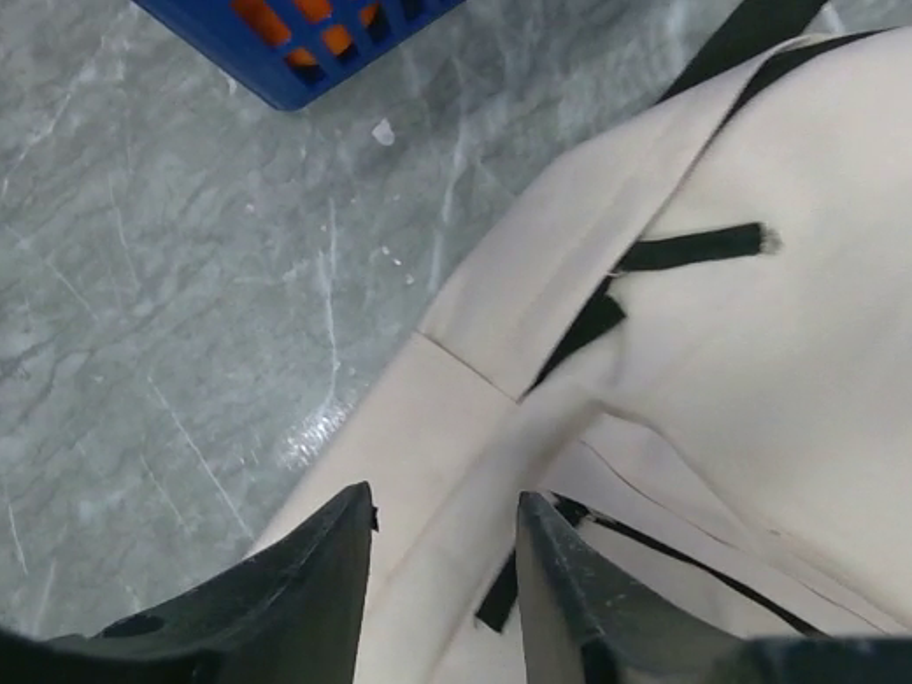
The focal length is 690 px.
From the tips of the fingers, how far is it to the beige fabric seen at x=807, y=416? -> 15.1 cm.
